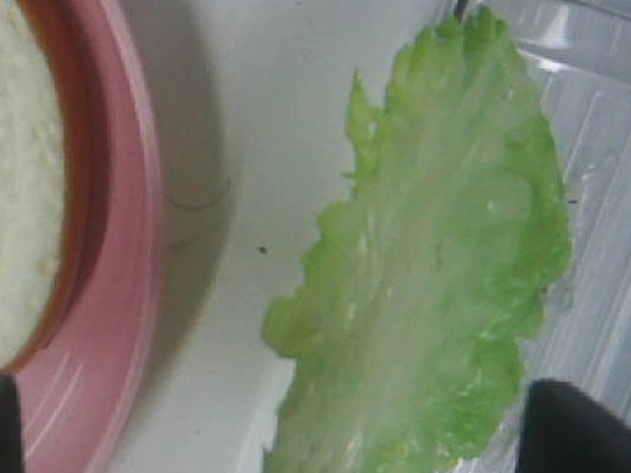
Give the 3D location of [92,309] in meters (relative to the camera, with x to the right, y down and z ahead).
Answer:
(-0.046, 0.015, 0.178)

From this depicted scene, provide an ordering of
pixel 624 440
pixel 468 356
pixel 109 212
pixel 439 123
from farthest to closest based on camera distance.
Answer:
1. pixel 468 356
2. pixel 109 212
3. pixel 439 123
4. pixel 624 440

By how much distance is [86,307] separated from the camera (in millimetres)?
178

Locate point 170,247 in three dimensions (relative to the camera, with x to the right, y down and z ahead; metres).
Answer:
(-0.032, 0.003, 0.195)

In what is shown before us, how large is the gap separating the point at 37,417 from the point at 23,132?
6.3cm

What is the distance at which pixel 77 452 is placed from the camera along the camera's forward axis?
0.175m

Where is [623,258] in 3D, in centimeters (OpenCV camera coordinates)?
(7.0, 0.5, 20.6)

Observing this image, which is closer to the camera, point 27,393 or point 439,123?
point 439,123

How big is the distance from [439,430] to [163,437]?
6.3 cm

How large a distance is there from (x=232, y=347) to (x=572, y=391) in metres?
0.098

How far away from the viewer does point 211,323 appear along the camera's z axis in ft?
0.655

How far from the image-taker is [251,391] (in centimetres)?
20.4

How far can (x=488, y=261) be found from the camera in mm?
189

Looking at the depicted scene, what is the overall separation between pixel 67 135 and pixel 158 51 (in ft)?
0.105

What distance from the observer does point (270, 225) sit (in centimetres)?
19.7

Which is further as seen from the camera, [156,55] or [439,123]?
[156,55]

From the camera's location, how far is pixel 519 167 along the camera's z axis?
0.606 ft

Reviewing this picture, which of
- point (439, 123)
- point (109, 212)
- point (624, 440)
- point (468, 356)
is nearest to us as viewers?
point (624, 440)

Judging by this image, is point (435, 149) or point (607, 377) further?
point (607, 377)

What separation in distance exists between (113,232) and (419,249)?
0.205 ft

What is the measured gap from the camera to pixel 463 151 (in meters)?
0.160

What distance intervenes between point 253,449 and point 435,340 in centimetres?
5.2

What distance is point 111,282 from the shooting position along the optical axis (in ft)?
0.576
